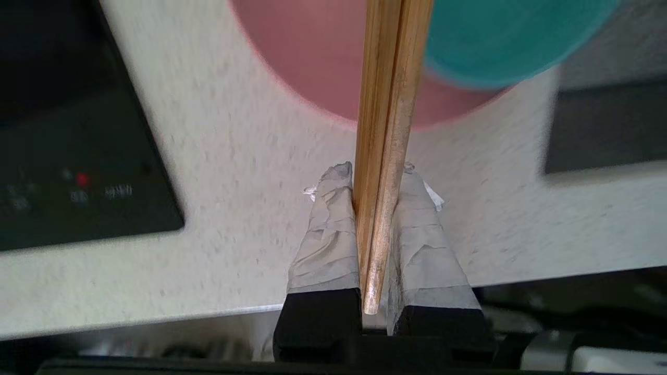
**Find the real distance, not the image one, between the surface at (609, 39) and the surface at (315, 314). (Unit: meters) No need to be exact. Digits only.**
0.27

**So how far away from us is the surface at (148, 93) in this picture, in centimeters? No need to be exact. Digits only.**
24

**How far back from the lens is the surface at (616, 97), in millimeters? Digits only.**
240

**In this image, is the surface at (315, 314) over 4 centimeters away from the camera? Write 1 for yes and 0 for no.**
1

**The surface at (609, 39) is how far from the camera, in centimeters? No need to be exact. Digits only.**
22

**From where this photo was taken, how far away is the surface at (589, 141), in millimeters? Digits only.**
255

